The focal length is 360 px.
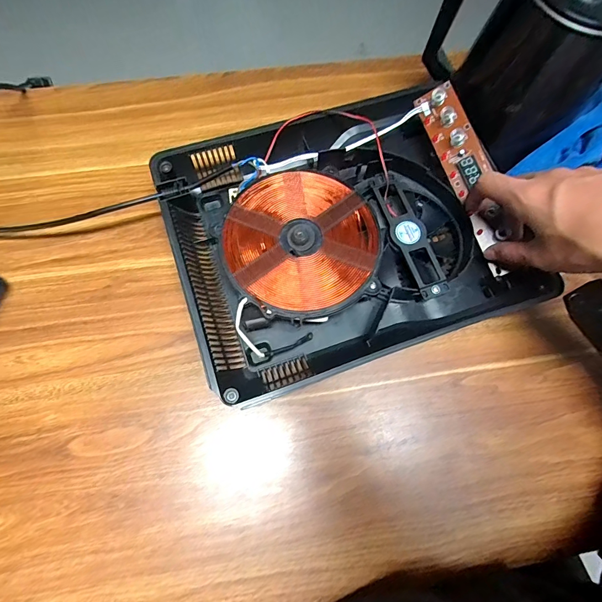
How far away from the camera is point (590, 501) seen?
0.342 meters

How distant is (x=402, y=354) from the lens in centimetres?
37.5

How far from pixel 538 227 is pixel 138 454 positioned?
0.397m

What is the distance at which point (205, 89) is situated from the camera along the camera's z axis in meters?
0.480

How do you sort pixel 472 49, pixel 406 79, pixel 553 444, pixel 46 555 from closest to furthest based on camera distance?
pixel 46 555 < pixel 553 444 < pixel 472 49 < pixel 406 79

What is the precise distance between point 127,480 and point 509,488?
0.357m

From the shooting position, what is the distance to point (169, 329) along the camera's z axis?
37.7cm

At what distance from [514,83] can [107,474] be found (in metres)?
0.555

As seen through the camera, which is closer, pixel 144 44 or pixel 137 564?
pixel 137 564

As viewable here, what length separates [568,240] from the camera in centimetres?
26.3

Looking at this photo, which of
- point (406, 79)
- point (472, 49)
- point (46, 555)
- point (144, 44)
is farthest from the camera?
point (144, 44)

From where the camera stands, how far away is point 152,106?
0.467 meters

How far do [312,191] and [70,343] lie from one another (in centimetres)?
29.1

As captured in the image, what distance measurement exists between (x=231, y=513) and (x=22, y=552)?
181 mm

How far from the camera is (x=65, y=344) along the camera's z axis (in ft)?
1.213

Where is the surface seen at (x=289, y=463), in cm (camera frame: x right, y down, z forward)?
(-1.1, 15.3, 34.3)

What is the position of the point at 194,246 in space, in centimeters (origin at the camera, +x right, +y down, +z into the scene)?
(-10.9, -5.6, 37.4)

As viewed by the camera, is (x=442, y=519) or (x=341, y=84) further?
(x=341, y=84)

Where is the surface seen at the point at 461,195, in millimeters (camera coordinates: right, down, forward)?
(168, -110, 381)

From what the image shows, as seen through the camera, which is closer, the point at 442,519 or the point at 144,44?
the point at 442,519

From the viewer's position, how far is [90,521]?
326 mm

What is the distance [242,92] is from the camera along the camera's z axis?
479 mm

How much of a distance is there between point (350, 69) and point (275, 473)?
52.1 centimetres
